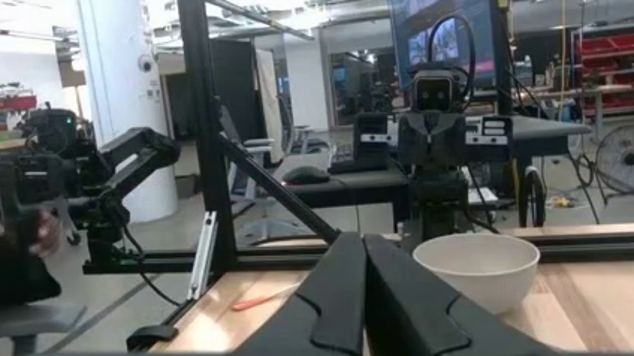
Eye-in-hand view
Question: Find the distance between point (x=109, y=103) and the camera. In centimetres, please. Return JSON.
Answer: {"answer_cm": 395.9}

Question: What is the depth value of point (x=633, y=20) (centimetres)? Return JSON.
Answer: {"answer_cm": 488.4}

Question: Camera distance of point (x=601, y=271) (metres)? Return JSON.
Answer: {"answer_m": 0.667}

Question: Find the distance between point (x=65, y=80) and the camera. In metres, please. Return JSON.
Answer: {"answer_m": 4.886}

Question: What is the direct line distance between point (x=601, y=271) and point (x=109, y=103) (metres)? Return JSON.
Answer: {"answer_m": 3.969}

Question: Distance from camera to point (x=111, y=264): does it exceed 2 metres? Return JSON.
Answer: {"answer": false}

